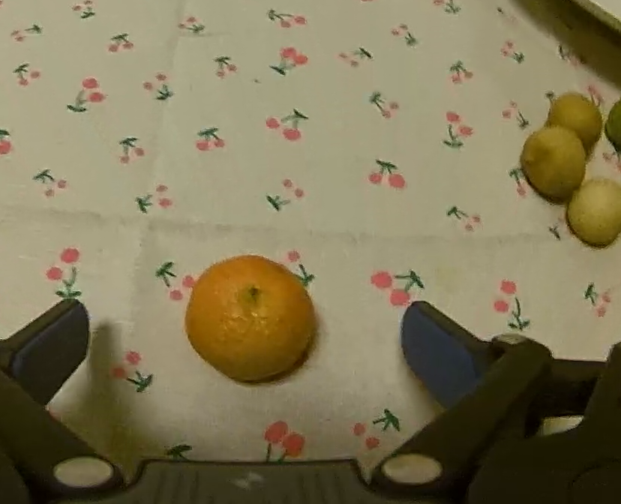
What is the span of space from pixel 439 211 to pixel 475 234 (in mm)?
16

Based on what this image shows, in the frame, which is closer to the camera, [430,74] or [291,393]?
[291,393]

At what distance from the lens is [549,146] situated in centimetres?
19.6

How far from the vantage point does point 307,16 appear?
24.3 centimetres

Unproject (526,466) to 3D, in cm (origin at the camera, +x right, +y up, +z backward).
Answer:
(2.8, -2.8, -6.4)

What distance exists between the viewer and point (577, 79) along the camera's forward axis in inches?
9.67

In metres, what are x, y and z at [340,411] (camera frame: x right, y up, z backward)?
(0.010, -0.048, -0.165)

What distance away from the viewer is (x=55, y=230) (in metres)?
0.177

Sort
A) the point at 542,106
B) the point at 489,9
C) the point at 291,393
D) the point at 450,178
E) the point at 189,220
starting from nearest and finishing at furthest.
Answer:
1. the point at 291,393
2. the point at 189,220
3. the point at 450,178
4. the point at 542,106
5. the point at 489,9

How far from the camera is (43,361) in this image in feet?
0.373

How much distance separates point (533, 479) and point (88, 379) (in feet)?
0.440

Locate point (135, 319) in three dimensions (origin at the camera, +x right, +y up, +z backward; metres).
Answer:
(-0.054, -0.022, -0.168)

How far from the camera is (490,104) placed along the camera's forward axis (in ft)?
0.749

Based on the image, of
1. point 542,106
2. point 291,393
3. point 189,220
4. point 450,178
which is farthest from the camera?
point 542,106

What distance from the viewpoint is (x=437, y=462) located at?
0.069 metres

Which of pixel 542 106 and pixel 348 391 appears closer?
pixel 348 391

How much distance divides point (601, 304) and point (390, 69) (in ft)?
0.434

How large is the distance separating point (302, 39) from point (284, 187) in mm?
80

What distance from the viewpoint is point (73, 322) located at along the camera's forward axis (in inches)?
5.03

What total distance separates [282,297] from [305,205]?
53 millimetres

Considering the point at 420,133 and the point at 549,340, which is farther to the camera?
the point at 420,133

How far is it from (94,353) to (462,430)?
122 millimetres

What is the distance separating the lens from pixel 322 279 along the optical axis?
18.4cm
